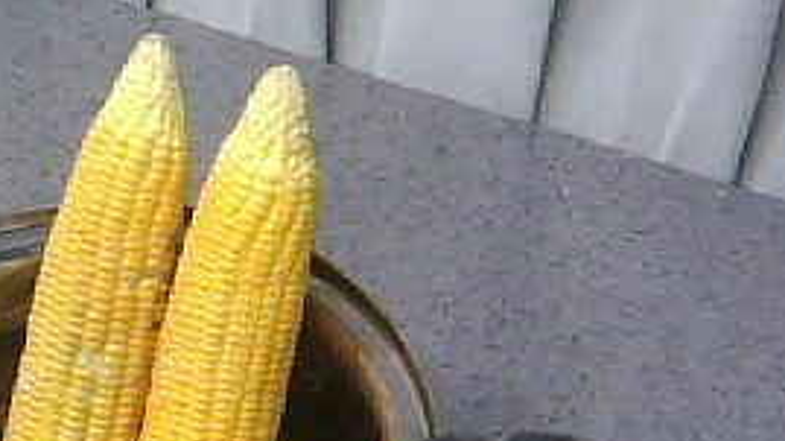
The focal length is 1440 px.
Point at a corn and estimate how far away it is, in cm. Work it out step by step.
Position in the image: (71, 433)
Endpoints: (43, 263), (166, 290)
Size in pixels = √((166 − 43)² + (290 − 263)²) = 126 px
True size ≈ 4.4 cm
Distance from the camera = focal length × true size ÷ size in pixels = 1440 × 4.4 ÷ 126 = 50.3 cm
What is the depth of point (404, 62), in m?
0.842
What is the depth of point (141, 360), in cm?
52.5
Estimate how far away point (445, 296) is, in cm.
72.4
